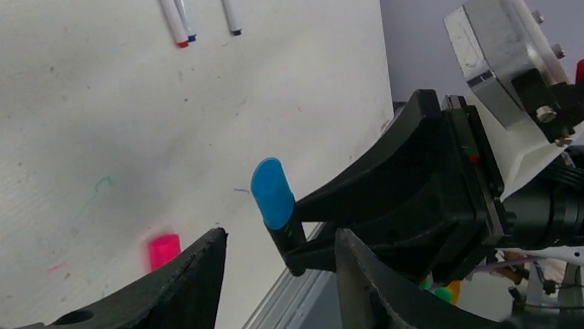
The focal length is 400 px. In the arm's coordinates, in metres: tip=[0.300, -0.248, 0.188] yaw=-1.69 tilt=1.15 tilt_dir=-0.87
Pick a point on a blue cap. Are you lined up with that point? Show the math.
Blue cap: pixel (273, 195)
Going straight down, the gripper lands at: (47, 182)
Gap right in the picture: about 0.042 m
Gap up in the picture: about 0.002 m
Picture right, in the arm's axes = (cos(yaw), sin(yaw)) = (cos(-1.69), sin(-1.69)) = (-0.119, -0.993)
Picture up, in the arm's axes = (-sin(yaw), cos(yaw)) = (0.993, -0.119)
Move = gap right * picture right + gap up * picture up = 0.042 * (-0.119, -0.993) + 0.002 * (0.993, -0.119) = (-0.003, -0.042) m
Goal = tip + move = (0.300, -0.248) + (-0.003, -0.042) = (0.297, -0.290) m
Length of the move = sqrt((-0.003)^2 + (-0.042)^2) = 0.042 m
Lined up (within 0.02 m)? 0.042 >= 0.02, so no
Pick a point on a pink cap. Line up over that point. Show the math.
Pink cap: pixel (166, 246)
Going straight down, the gripper lands at: (47, 182)
Gap right in the picture: about 0.078 m
Gap up in the picture: about -0.060 m
Picture right, in the arm's axes = (cos(yaw), sin(yaw)) = (cos(-1.69), sin(-1.69)) = (-0.119, -0.993)
Picture up, in the arm's axes = (-sin(yaw), cos(yaw)) = (0.993, -0.119)
Move = gap right * picture right + gap up * picture up = 0.078 * (-0.119, -0.993) + (-0.060) * (0.993, -0.119) = (-0.069, -0.070) m
Goal = tip + move = (0.300, -0.248) + (-0.069, -0.070) = (0.231, -0.318) m
Length of the move = sqrt((-0.069)^2 + (-0.070)^2) = 0.098 m
Lined up to begin with (within 0.02 m)? 0.098 >= 0.02, so no
